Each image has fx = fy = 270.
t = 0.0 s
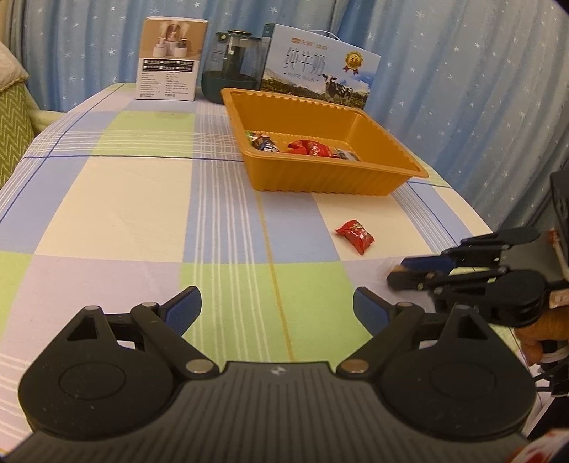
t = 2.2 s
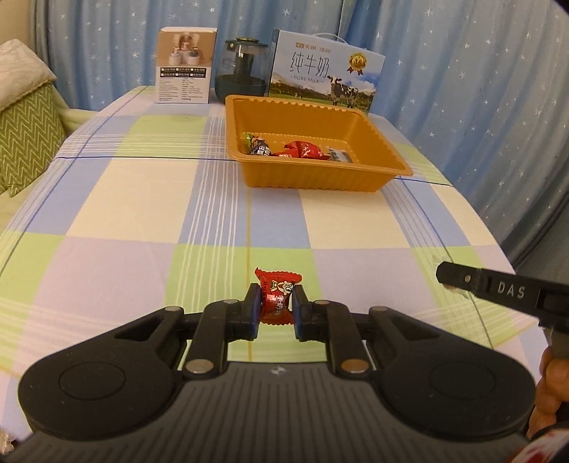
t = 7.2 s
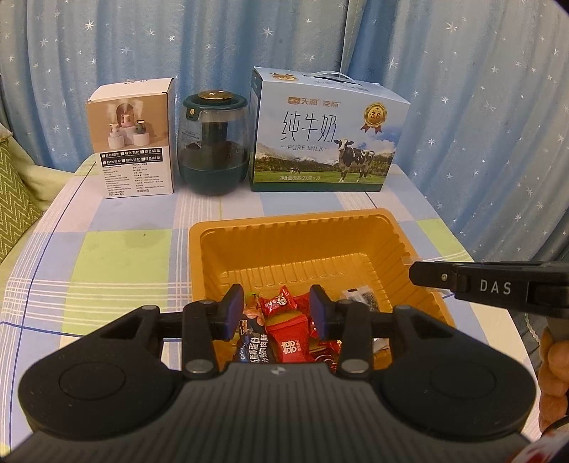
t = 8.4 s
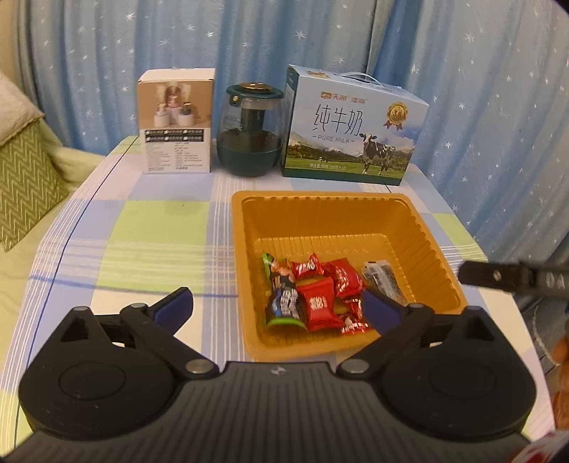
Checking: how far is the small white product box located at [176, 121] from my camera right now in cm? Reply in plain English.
From the lens, the small white product box located at [176, 121] is about 41.4 centimeters away.

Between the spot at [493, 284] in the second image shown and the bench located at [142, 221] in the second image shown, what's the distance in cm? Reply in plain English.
The vector from the spot at [493, 284] in the second image shown to the bench located at [142, 221] in the second image shown has a length of 33.6 centimeters.

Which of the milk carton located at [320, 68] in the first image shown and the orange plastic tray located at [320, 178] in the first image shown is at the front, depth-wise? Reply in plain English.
Of the milk carton located at [320, 68] in the first image shown and the orange plastic tray located at [320, 178] in the first image shown, the lower depth value goes to the orange plastic tray.

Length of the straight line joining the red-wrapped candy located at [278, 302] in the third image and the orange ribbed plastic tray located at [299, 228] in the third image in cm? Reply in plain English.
The estimated distance from the orange ribbed plastic tray located at [299, 228] in the third image to the red-wrapped candy located at [278, 302] in the third image is 9.4 centimeters.

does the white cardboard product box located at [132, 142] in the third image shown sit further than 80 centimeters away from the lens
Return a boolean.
False

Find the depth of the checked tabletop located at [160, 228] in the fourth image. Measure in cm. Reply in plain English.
From the lens, the checked tabletop located at [160, 228] in the fourth image is about 37.1 centimeters away.

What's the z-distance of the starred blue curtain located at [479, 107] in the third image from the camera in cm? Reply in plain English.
The starred blue curtain located at [479, 107] in the third image has a depth from the camera of 52.6 centimeters.

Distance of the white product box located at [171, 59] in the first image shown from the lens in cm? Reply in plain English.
Seen from the camera, the white product box located at [171, 59] in the first image shown lies at a depth of 43.8 centimeters.

